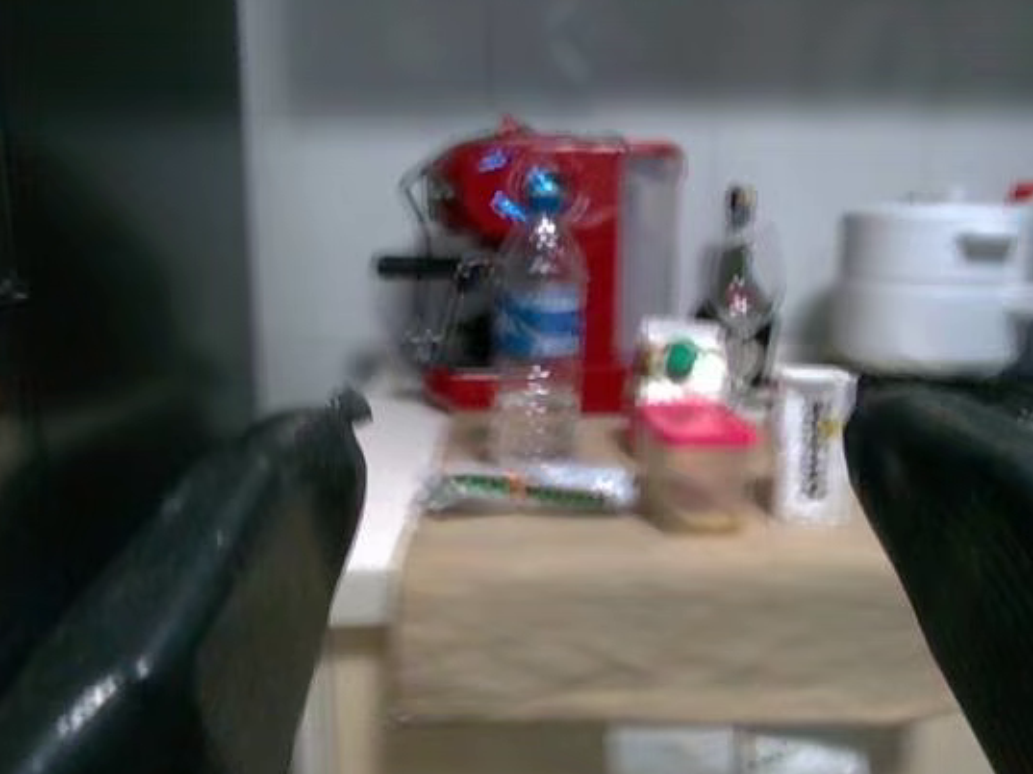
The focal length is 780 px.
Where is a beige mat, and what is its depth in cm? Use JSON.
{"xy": [637, 624], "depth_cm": 43.6}
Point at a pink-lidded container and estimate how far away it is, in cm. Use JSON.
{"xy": [697, 459], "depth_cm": 46.9}
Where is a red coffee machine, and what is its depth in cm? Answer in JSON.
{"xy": [606, 249], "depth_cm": 76.7}
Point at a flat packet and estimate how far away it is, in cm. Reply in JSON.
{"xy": [531, 491], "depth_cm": 50.5}
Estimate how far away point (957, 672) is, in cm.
7.8
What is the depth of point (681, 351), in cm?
62.0
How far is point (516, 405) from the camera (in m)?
0.570
